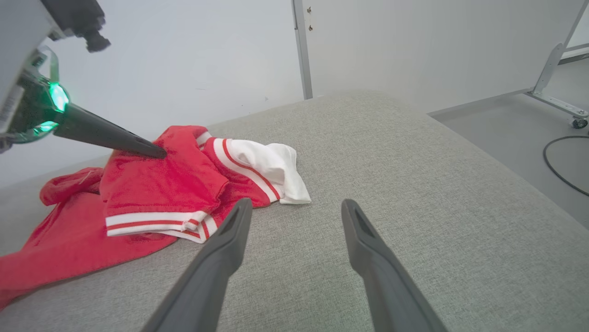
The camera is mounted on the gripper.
distance from the plain grey floor at pixel x=497, y=125 to the spot at x=396, y=17? A rough figure will do. Answer: Roughly 61 centimetres in a straight line.
If I drew a straight line from the grey cloth-covered table at pixel x=414, y=161 to the spot at x=448, y=174, how long would it be? A rough figure will do. Answer: Somewhere around 4 centimetres.
For the log: distance between the spot at x=449, y=288 and the spot at x=346, y=61? A rough figure will do. Answer: It's about 60 centimetres.
Find the depth of the spot at x=451, y=105. A rough figure will do. Answer: That's 83 centimetres.
For this image, determine the depth of the grey cloth-covered table at pixel x=414, y=161. A rough figure will do. Answer: Estimated at 27 centimetres.
